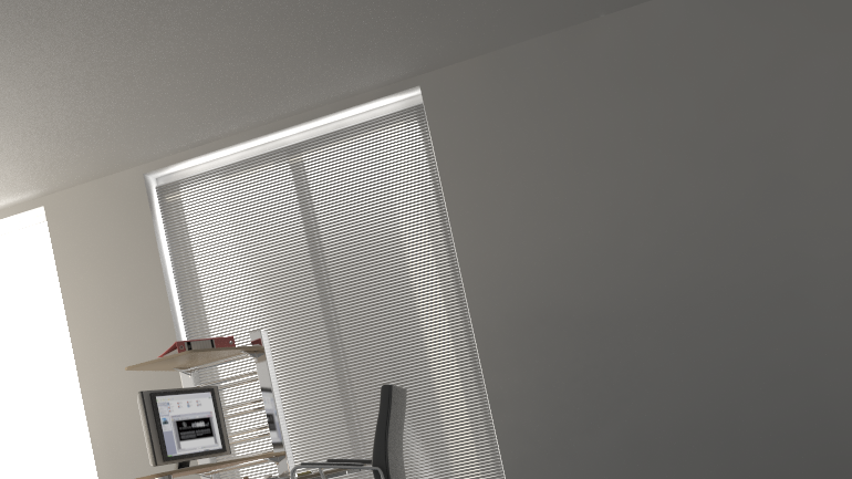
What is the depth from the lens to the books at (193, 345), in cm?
522.6
